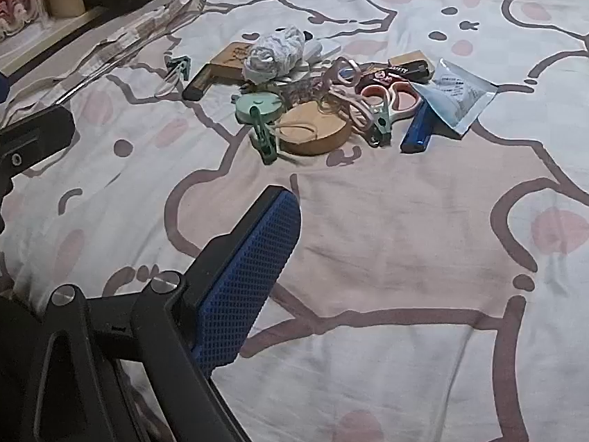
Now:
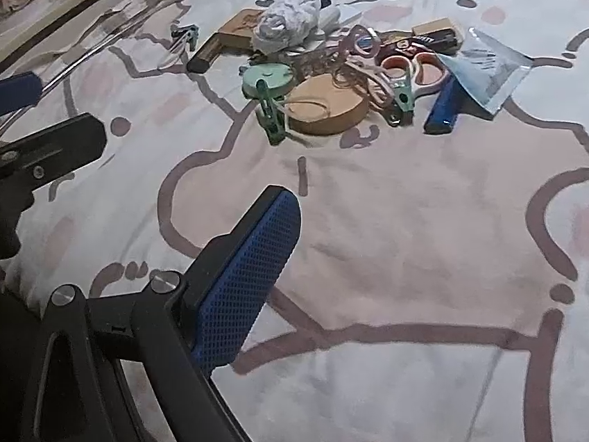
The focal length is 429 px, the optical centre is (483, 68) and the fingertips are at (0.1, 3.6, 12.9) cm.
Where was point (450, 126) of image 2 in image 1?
[424, 145]
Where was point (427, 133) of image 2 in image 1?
[403, 152]
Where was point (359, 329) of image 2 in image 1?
[349, 315]
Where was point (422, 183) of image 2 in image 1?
[400, 195]
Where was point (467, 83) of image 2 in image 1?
[439, 108]
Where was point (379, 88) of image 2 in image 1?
[360, 114]
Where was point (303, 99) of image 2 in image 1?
[292, 123]
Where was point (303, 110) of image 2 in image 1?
[293, 133]
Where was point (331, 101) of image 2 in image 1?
[318, 125]
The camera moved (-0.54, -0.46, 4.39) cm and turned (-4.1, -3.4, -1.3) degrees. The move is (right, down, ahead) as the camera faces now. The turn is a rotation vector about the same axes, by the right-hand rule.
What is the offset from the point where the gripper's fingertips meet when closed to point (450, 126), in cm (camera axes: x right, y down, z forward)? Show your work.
Match in image 1: (424, 145)
Lens distortion: too large to triangulate
Depth by eye ~ 31.9 cm
Right of the camera = (x - centre x) * depth / focal length = (450 - 483) * 31.9 / 429 = -2.5 cm
Down from the camera = (y - centre y) * depth / focal length = (126 - 68) * 31.9 / 429 = 4.3 cm
From the fingertips = (right, down, depth) - fingertips = (-2.5, 4.3, 31.9) - (0.1, 3.6, 12.9) = (-2.6, 0.7, 19.0) cm
Is that point where the fingertips would close? no
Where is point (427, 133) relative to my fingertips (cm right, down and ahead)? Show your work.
Match in image 1: (403, 152)
Lens distortion: too large to triangulate
Depth by eye ~ 31.6 cm
Right of the camera = (x - centre x) * depth / focal length = (427 - 483) * 31.6 / 429 = -4.1 cm
Down from the camera = (y - centre y) * depth / focal length = (133 - 68) * 31.6 / 429 = 4.8 cm
From the fingertips = (right, down, depth) - fingertips = (-4.1, 4.8, 31.6) - (0.1, 3.6, 12.9) = (-4.2, 1.2, 18.7) cm
Is that point where the fingertips would close? no
